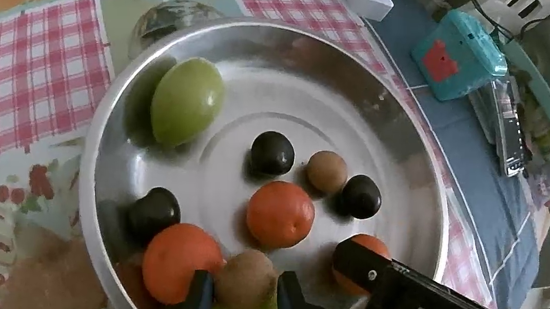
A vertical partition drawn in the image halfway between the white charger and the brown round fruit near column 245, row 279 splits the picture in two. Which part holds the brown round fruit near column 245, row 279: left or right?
Left
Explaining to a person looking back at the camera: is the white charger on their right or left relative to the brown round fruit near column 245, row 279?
Left
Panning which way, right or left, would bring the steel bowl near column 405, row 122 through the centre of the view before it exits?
Right
